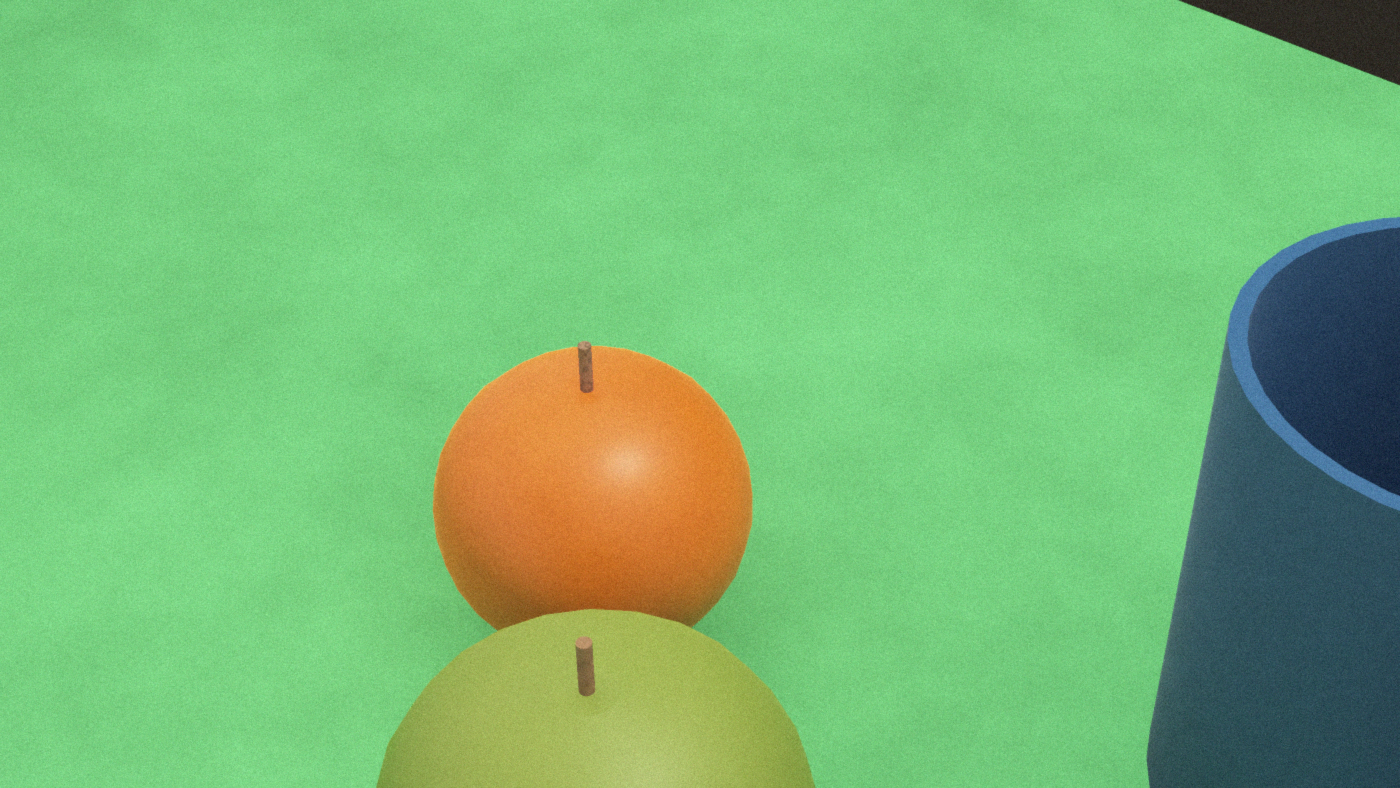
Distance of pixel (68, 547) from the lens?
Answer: 42.6 centimetres
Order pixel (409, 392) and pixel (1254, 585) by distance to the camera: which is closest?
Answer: pixel (1254, 585)
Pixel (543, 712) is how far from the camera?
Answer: 30.3 centimetres
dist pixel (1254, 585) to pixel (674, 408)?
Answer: 11.2 centimetres
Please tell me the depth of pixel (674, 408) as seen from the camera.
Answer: 37.6 centimetres
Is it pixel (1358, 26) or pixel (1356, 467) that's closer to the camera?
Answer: pixel (1356, 467)
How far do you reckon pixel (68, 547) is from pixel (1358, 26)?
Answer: 74.5 centimetres
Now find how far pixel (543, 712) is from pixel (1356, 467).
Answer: 16.3 centimetres
